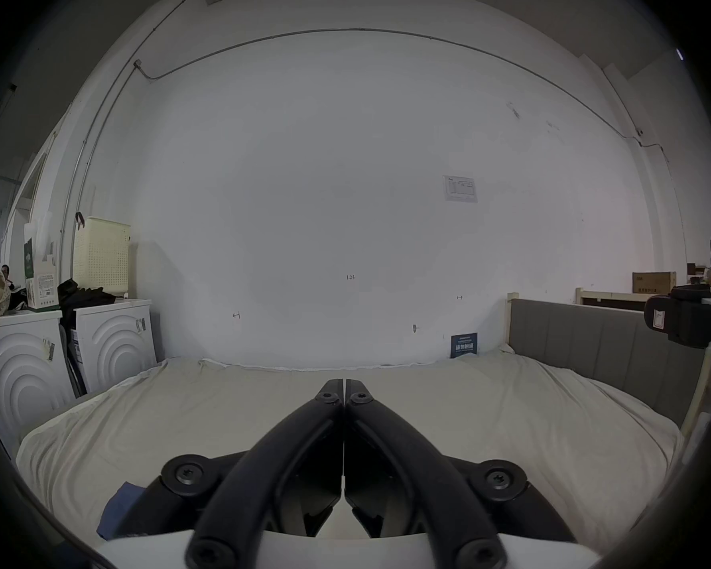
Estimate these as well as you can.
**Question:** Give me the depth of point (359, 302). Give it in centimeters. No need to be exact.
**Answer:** 118 centimeters.

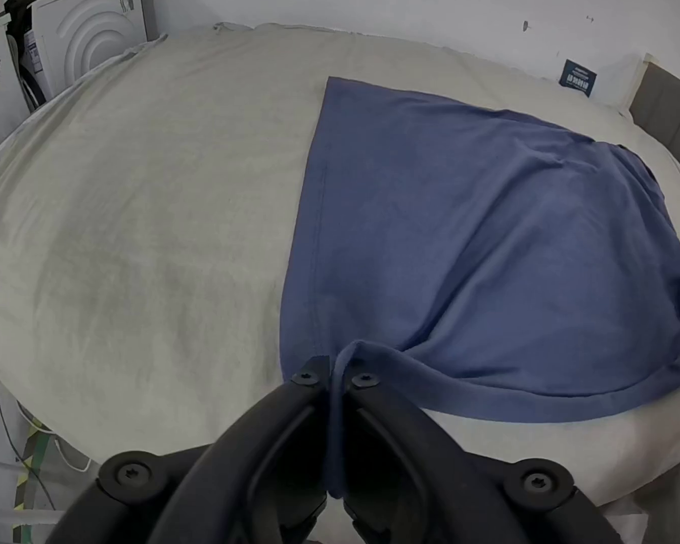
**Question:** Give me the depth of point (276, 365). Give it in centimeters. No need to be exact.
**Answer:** 17 centimeters.

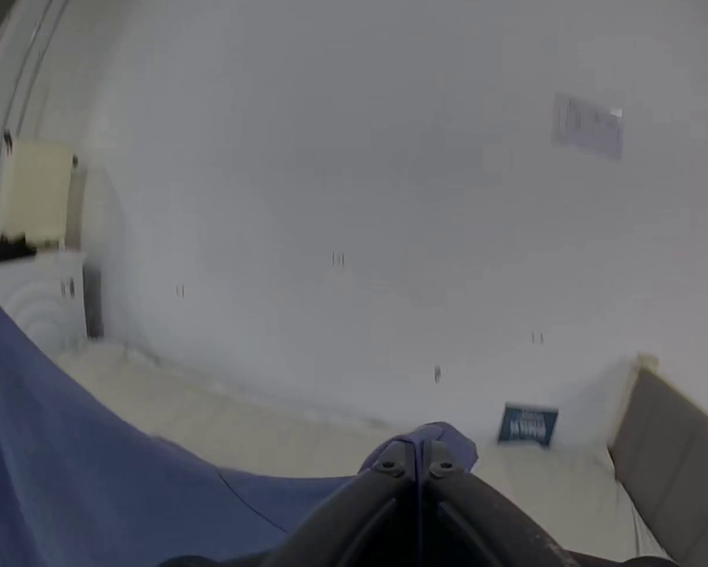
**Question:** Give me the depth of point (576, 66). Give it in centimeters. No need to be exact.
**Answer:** 71 centimeters.

